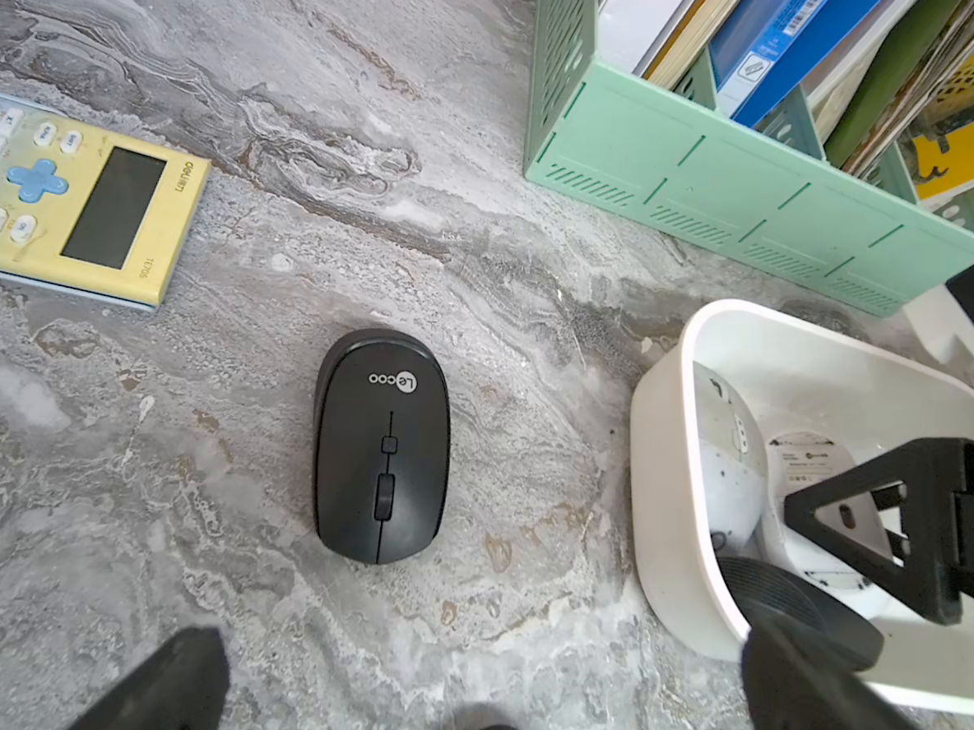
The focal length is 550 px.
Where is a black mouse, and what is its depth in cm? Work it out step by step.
Position in the image: (379, 463)
Edge pixels: (314, 444), (449, 447)
Apparent size = sqrt((449 - 314)^2 + (447 - 444)^2) = 135 px
Physical size ≈ 5.5 cm
Distance = focal length * physical size / apparent size = 550 * 5.5 / 135 = 22.4 cm
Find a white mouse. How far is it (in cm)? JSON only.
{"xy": [725, 422], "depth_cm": 27.7}
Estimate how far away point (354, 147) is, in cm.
32.2
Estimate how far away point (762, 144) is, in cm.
31.5
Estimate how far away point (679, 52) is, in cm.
33.0
